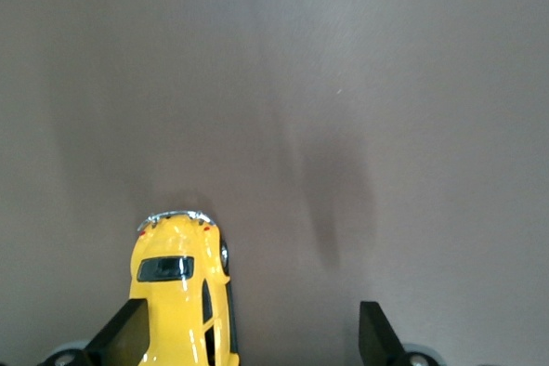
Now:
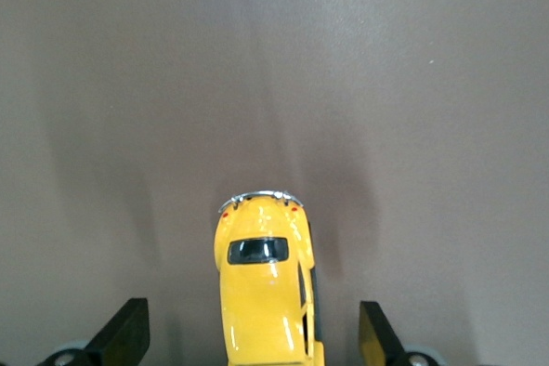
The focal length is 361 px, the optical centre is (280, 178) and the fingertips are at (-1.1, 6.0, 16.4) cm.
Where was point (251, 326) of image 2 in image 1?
[156, 342]
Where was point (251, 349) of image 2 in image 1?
[159, 362]
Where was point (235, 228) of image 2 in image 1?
[149, 246]
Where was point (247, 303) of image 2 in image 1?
[153, 321]
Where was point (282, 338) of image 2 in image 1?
[188, 352]
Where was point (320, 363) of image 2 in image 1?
out of view
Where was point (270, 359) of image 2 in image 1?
out of view
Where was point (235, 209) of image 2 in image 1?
[153, 228]
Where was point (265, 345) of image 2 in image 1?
[172, 358]
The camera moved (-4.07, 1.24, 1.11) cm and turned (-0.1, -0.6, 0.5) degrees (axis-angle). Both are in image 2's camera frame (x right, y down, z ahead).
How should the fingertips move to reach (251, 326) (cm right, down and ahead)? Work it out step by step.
Match in image 1: (156, 342)
Lens distortion: small
Corrected for the turn = (156, 342) rotated by (0.1, 0.6, -0.5) degrees = (162, 342)
Shift in x = 162 - 251 = -89 px
Pixels from centre = 162 - 280 = -118 px
Depth = (focal length * move right - pixels from centre * move ahead) / shift = (361 * (-4.07) - (-118) * 1.11) / (-89) = (-1469.27 - (-130.98)) / (-89) = -1338.29 / (-89) = 15.0 cm
Right of the camera = (x - centre x) * depth / focal length = (251 - 280) * 15.0 / 361 = -1.2 cm
Down from the camera = (y - centre y) * depth / focal length = (326 - 178) * 15.0 / 361 = 6.1 cm
Offset = (right, down, depth) - fingertips = (-1.2, 6.1, 15.0) - (-1.1, 6.0, 16.4) = (-0.1, 0.1, -1.4) cm
Between the fingers? yes
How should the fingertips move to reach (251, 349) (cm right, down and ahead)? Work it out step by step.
Match in image 1: (159, 362)
Lens distortion: small
Corrected for the turn = (159, 362) rotated by (0.1, 0.6, -0.5) degrees = (165, 362)
Shift in x = 165 - 251 = -86 px
Pixels from centre = 165 - 280 = -115 px
Depth = (focal length * move right - pixels from centre * move ahead) / shift = (361 * (-4.07) - (-115) * 1.11) / (-86) = (-1469.27 - (-127.65)) / (-86) = -1341.62 / (-86) = 15.6 cm
Right of the camera = (x - centre x) * depth / focal length = (251 - 280) * 15.6 / 361 = -1.3 cm
Down from the camera = (y - centre y) * depth / focal length = (349 - 178) * 15.6 / 361 = 7.4 cm
Offset = (right, down, depth) - fingertips = (-1.3, 7.4, 15.6) - (-1.1, 6.0, 16.4) = (-0.2, 1.4, -0.8) cm
Between the fingers? maybe
